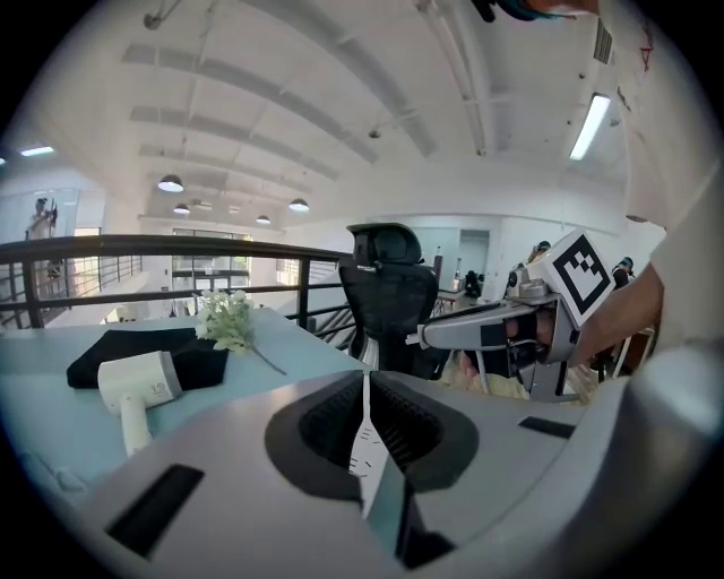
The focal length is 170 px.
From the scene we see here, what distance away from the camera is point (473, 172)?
2721mm

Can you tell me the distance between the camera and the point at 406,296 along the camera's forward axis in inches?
25.40

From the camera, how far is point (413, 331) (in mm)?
691

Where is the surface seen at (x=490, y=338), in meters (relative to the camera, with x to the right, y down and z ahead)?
(0.116, 0.049, 0.134)

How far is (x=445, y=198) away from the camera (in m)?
3.122

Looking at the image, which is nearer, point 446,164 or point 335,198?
point 446,164

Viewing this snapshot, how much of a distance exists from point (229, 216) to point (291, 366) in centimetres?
665.5

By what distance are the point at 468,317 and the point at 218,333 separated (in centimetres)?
45.7

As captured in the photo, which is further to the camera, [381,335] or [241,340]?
[381,335]

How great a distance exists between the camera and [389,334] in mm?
796

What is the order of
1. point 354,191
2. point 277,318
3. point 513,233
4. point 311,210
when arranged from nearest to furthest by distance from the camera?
point 277,318, point 513,233, point 354,191, point 311,210

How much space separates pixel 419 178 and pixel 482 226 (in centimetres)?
208.0

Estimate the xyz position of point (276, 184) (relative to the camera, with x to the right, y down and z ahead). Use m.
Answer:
(-2.868, -3.299, 4.716)

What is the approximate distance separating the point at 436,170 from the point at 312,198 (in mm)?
4060

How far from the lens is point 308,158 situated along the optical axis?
390.9cm

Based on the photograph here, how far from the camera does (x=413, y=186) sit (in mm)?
3478

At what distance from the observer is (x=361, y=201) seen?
429.8 centimetres

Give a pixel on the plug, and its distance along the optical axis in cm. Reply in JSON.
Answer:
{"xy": [362, 435], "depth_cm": 16.6}
